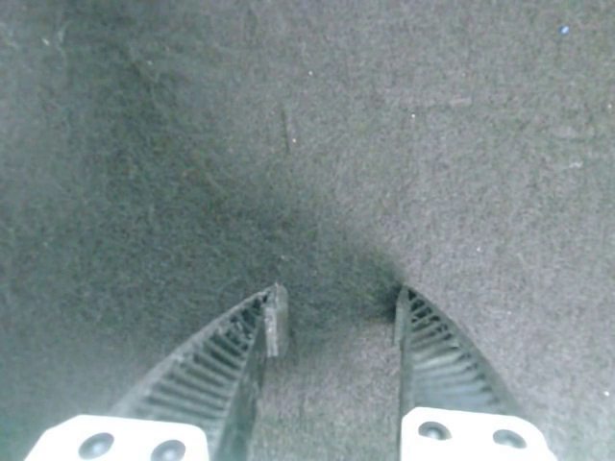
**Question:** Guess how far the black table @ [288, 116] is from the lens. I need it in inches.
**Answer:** Approx. 5.2in.

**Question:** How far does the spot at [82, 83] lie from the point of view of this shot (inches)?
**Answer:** Approx. 5.2in.

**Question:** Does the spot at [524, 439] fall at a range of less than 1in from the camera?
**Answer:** No.

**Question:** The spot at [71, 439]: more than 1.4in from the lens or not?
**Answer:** Yes.

